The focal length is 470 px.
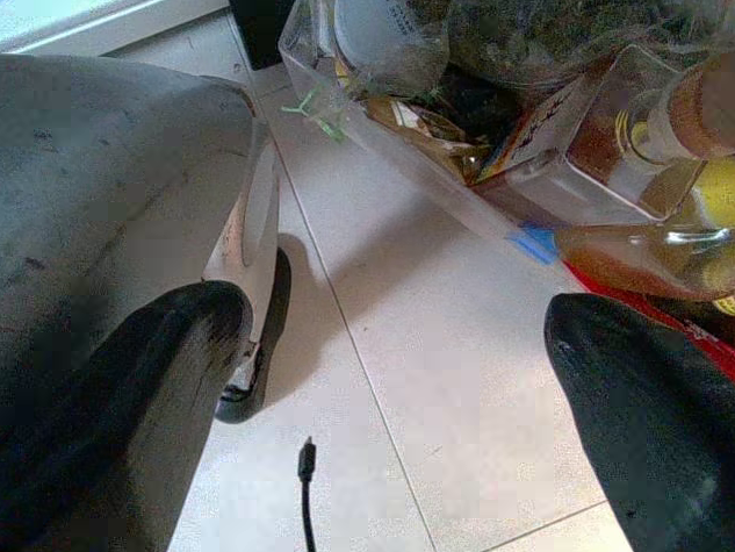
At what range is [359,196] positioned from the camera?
594mm

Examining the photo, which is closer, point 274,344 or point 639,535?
point 639,535

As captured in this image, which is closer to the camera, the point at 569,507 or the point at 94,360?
the point at 94,360

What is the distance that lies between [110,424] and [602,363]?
74mm

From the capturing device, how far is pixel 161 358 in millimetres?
68

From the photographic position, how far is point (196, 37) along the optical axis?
0.60 metres

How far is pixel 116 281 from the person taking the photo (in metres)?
0.10

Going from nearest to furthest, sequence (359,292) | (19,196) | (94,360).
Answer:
1. (94,360)
2. (19,196)
3. (359,292)

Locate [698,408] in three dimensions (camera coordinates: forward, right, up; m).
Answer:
(0.061, 0.043, -0.017)

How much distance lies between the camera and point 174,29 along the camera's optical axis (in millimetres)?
611

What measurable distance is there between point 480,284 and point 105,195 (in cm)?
52.6

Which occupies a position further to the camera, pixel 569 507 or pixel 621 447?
pixel 569 507

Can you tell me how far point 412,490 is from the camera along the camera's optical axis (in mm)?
589

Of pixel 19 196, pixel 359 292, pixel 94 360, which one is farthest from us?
pixel 359 292

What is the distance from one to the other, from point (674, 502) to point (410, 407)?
54.0cm

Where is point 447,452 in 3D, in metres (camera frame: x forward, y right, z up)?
(0.585, 0.100, -0.219)

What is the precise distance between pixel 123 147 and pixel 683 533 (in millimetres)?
132

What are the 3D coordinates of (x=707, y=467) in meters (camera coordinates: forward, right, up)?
(0.058, 0.042, -0.024)

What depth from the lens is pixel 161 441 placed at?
0.07 m

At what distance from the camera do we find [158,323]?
0.07 meters

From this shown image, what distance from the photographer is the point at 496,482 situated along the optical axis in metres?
0.59

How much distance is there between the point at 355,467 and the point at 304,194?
34.8 centimetres

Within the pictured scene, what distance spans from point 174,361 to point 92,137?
70mm
